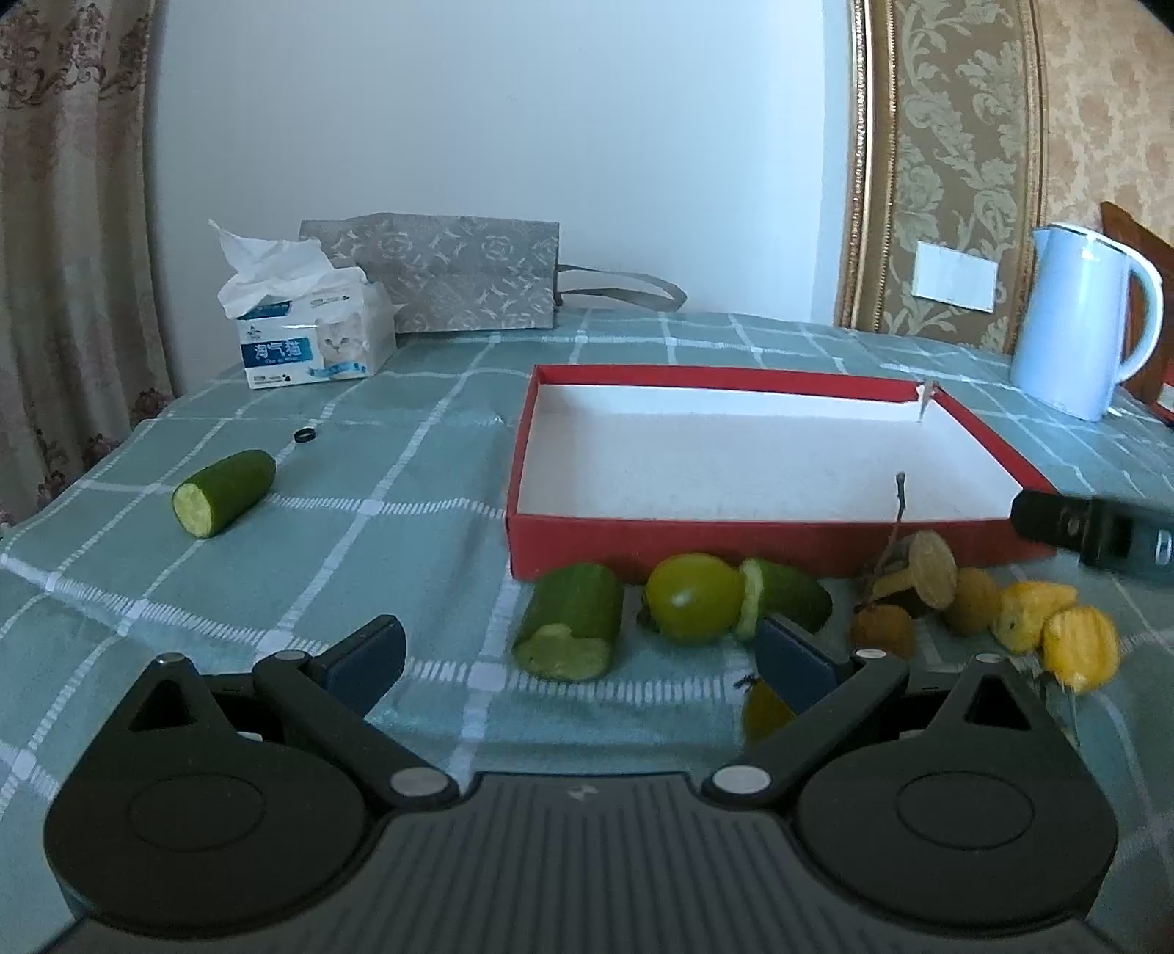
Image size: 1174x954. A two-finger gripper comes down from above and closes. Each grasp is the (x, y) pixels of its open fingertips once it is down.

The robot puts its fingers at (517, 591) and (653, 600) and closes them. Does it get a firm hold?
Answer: No

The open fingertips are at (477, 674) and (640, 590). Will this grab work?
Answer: No

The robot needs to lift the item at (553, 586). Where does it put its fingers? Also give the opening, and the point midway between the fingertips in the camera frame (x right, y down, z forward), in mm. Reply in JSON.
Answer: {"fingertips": [[503, 625], [649, 645]], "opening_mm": 54, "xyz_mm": [-3, 53, 194]}

